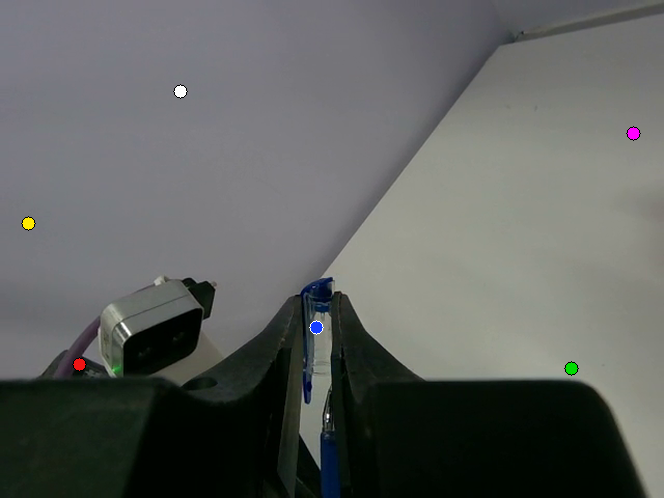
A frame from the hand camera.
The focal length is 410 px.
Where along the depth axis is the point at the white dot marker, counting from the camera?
About 56.3 cm.

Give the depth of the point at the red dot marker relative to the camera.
About 24.8 cm.

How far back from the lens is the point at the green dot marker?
About 32.5 cm.

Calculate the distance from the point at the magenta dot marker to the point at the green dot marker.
About 25.4 cm.

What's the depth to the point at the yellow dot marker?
About 53.4 cm.

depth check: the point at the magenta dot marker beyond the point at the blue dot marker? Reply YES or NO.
YES.

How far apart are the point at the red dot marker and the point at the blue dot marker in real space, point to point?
About 18.6 cm.

